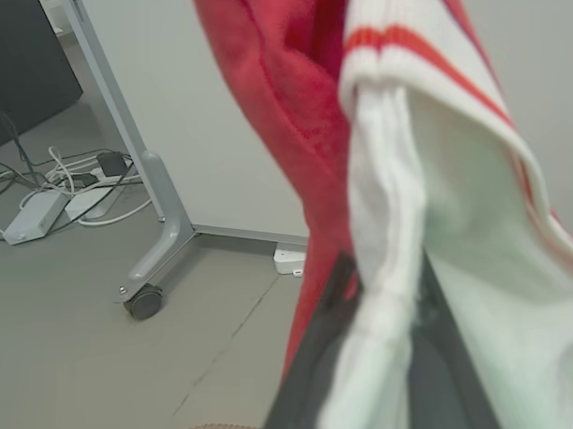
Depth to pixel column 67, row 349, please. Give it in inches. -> 35
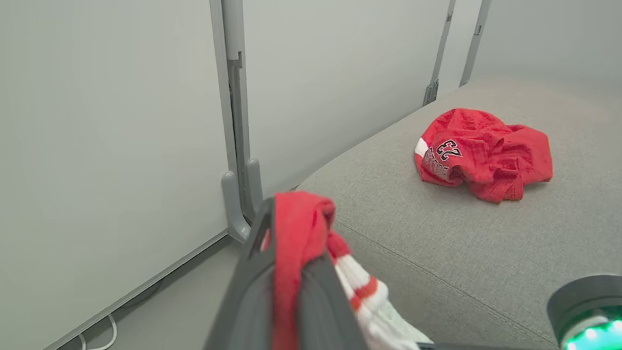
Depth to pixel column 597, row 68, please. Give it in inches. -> 44
